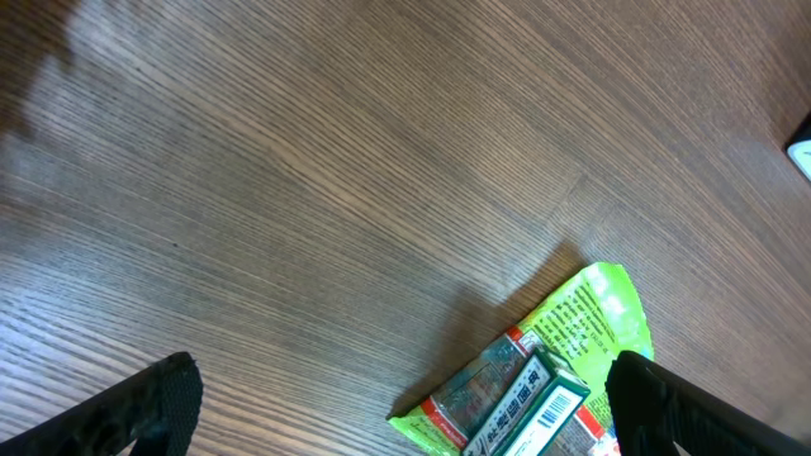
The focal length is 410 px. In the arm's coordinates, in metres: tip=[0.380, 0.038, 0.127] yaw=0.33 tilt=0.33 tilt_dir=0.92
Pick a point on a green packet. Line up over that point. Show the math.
Green packet: pixel (587, 322)
Going straight down, the gripper lands at: (334, 222)
Gap right in the picture ≈ 0.159 m
Gap up in the picture ≈ -0.072 m
Picture right, in the arm's axes = (cos(yaw), sin(yaw)) = (cos(0.33), sin(0.33)) = (0.946, 0.324)
Picture up, in the arm's axes = (-sin(yaw), cos(yaw)) = (-0.324, 0.946)
Move = gap right × picture right + gap up × picture up = 0.159 × (0.946, 0.324) + (-0.072) × (-0.324, 0.946) = (0.174, -0.017) m
New position = tip + move = (0.380, 0.038) + (0.174, -0.017) = (0.554, 0.021) m
Length of the move = √(0.174² + (-0.017)²) = 0.175 m
Lined up to begin with (within 0.02 m)? 0.175 ≥ 0.02, so no
